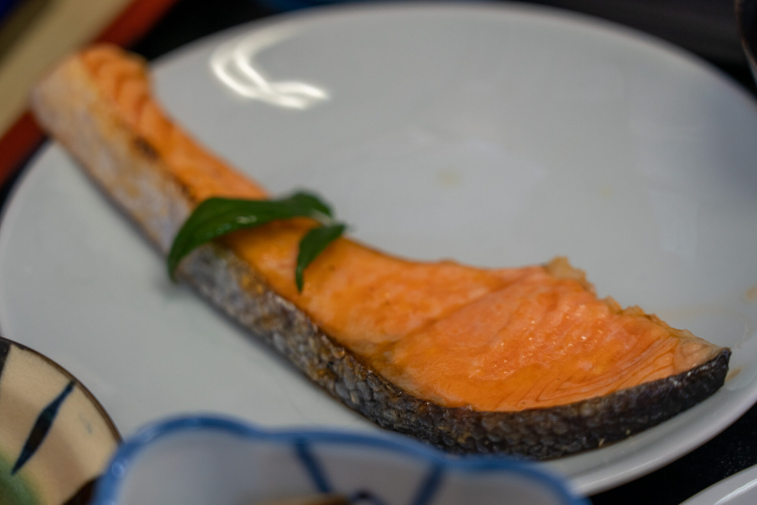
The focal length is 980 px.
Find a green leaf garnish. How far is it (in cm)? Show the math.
Location: (253, 217)
Edge pixels: (179, 230), (342, 224)
Apparent size = √((342 - 179)² + (230 - 224)²) = 163 px
Actual size ≈ 3.7 cm
Depth = focal length · actual size / apparent size = 980 · 3.7 / 163 = 22.2 cm
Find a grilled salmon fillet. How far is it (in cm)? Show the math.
Location: (381, 300)
Edge pixels: (37, 114), (657, 422)
Apparent size = √((657 - 37)² + (422 - 114)²) = 692 px
Actual size ≈ 14.7 cm
Depth = focal length · actual size / apparent size = 980 · 14.7 / 692 = 20.8 cm
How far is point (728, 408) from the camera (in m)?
0.18
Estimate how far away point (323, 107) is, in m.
0.28
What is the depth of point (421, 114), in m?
0.28
